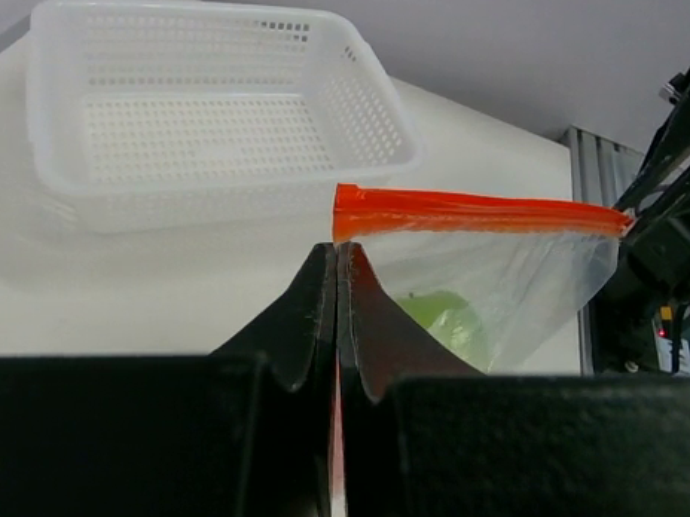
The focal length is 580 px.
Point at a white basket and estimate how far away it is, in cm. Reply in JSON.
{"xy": [179, 112], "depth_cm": 66.2}
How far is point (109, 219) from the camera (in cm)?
50.2
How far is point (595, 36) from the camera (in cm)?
76.1
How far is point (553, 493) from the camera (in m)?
0.03
